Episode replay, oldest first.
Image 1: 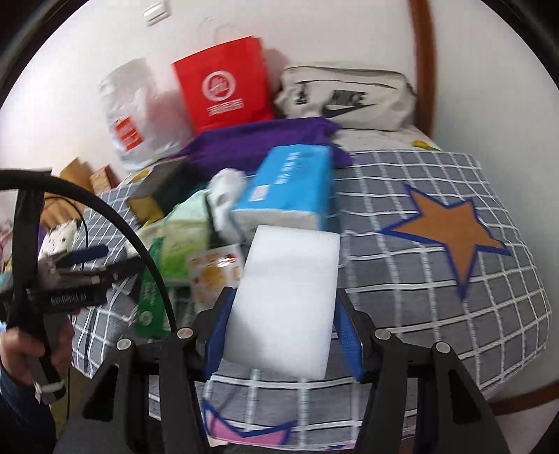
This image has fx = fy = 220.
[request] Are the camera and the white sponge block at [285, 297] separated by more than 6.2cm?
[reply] Yes.
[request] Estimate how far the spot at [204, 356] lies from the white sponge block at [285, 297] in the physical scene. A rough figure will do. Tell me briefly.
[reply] Somewhere around 5cm.
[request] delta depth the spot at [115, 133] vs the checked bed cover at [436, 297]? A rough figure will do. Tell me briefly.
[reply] Around 26cm deeper.
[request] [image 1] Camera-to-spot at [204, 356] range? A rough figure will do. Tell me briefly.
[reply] Around 6cm.
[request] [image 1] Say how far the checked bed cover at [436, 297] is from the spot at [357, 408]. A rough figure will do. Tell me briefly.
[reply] I'd say 12cm.
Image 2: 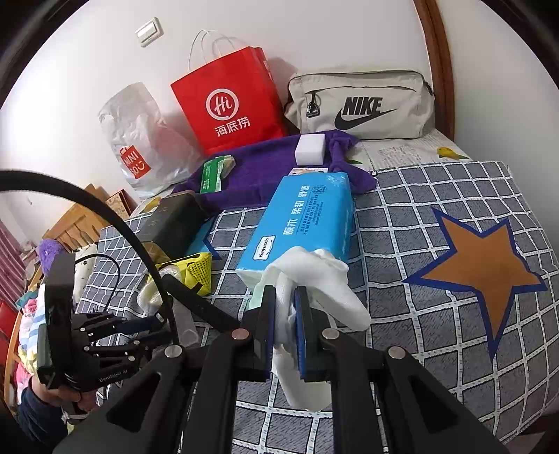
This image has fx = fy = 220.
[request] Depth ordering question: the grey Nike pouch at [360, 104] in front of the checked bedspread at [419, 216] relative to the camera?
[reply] No.
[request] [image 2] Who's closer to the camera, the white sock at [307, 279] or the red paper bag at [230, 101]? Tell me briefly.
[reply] That would be the white sock.
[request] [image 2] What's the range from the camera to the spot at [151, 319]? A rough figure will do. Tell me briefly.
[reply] 21cm or so.
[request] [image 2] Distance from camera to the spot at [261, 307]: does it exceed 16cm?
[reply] No.
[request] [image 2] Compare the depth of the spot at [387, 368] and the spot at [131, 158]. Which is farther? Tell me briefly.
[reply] the spot at [131, 158]
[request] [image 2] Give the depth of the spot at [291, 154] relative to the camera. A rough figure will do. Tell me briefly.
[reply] Roughly 44cm from the viewpoint.
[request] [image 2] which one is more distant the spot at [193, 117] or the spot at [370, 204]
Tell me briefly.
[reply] It's the spot at [193, 117].
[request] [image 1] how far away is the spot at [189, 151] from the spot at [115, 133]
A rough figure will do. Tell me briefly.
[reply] It comes to 28cm.
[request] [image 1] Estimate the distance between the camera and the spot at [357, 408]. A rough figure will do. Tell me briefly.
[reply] About 12cm.
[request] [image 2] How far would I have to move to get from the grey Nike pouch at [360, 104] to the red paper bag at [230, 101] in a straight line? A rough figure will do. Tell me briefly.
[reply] Around 29cm.
